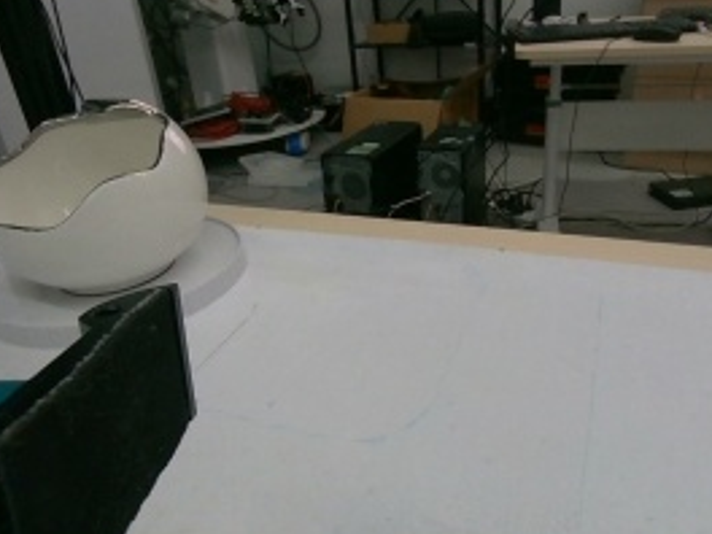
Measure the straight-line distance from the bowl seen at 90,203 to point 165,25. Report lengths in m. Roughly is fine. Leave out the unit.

2.9

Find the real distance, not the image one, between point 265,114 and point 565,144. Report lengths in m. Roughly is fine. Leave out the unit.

1.7

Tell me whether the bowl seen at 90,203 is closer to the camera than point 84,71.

Yes.

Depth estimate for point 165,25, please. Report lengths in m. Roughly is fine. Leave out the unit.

2.9

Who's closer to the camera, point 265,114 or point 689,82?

point 689,82

